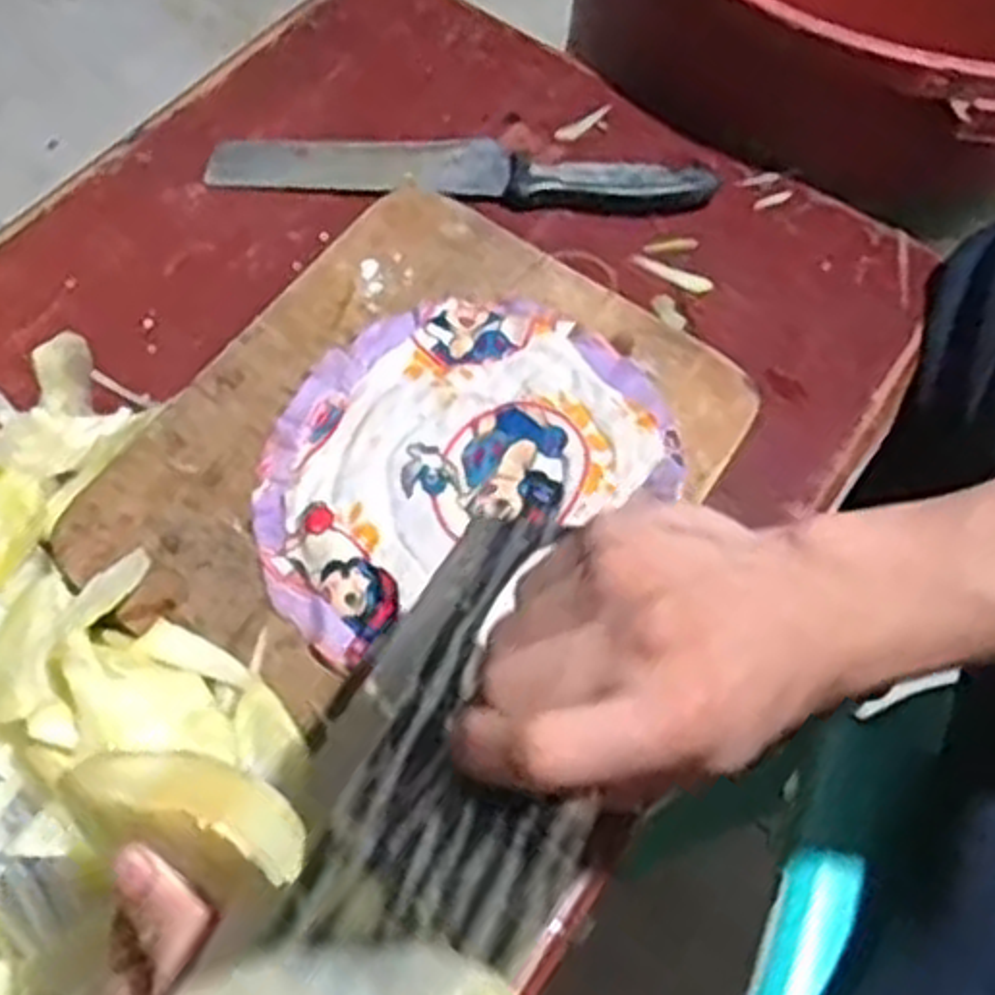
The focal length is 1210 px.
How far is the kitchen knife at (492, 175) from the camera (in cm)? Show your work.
Opposite edges: (212, 152), (716, 191)
True span parallel to the image plane: about 30.0 cm
Span in the image = sqrt((716 - 212)^2 + (191 - 152)^2) = 506 px
Distance = focal length * true span / span in the image = 1210 * 30.0 / 506 = 71.7 cm
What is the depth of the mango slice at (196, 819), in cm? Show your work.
Opposite edges: (62, 778), (304, 850)
True span parallel to the image plane: about 7.3 cm
Span in the image = sqrt((304 - 62)^2 + (850 - 778)^2) = 252 px
Distance = focal length * true span / span in the image = 1210 * 7.3 / 252 = 35.1 cm
